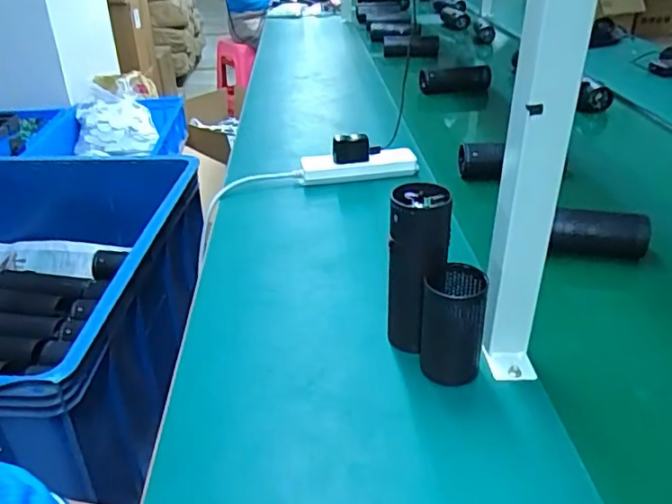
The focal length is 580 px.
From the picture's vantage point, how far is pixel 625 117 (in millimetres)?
1211

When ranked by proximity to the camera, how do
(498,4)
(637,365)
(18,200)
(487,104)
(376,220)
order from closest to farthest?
(637,365) → (376,220) → (18,200) → (487,104) → (498,4)

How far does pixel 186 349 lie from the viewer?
0.590 m

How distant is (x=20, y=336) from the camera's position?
34.83 inches

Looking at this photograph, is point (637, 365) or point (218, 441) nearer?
point (218, 441)

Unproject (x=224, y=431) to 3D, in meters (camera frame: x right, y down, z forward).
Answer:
(-0.097, 0.156, 0.503)

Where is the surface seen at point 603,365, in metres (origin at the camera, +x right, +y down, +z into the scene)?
(0.288, 0.123, 0.643)

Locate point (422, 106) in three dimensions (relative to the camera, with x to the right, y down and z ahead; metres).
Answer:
(0.218, -0.368, 1.488)

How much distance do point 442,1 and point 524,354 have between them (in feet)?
7.042

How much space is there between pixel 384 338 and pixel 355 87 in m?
0.936

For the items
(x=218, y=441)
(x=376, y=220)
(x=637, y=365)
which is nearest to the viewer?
(x=218, y=441)

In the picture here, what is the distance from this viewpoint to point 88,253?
3.438ft

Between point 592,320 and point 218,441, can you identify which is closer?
point 218,441

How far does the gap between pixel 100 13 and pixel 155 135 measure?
24.21 inches

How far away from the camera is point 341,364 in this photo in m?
0.574

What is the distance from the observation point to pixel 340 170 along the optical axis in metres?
0.931

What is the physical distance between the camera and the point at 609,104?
123.6 cm

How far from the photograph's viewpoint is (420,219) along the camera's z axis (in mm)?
513

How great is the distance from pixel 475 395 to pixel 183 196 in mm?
594

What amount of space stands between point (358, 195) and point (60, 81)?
1462mm

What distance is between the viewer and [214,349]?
23.29 inches

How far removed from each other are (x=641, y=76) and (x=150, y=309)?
1.322 m
